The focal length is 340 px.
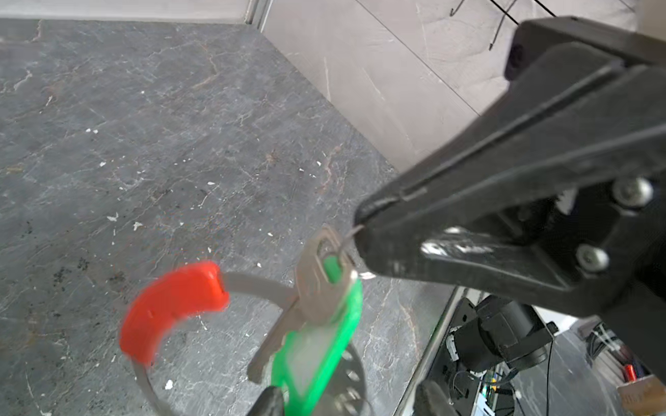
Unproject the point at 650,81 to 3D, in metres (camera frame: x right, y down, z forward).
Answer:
(0.070, -0.026, 0.072)

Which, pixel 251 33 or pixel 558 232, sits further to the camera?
pixel 251 33

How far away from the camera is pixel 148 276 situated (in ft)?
1.213

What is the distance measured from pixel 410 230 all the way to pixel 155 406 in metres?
0.326

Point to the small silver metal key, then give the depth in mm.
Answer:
[319, 285], 96 mm

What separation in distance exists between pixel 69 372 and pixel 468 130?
0.358 metres

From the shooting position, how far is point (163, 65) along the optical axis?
22.93 inches

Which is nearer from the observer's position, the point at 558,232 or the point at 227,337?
the point at 558,232

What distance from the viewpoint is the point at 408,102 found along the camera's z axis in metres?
0.747

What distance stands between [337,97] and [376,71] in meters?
0.122

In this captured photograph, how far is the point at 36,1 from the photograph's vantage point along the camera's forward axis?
52.1 cm

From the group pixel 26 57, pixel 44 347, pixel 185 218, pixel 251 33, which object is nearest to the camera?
pixel 44 347

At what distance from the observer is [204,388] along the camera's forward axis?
0.331 m

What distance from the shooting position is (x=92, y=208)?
0.386m

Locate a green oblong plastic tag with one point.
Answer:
(316,354)

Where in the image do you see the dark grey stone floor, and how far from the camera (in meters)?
(73, 133), 0.430 meters

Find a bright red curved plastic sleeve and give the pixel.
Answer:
(174,307)

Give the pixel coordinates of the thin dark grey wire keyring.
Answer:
[252,285]

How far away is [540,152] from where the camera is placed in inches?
2.88

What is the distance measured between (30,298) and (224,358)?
174 mm

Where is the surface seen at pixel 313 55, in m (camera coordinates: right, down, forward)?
(-0.045, -0.345, 0.835)

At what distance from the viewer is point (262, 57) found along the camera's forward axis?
2.495ft
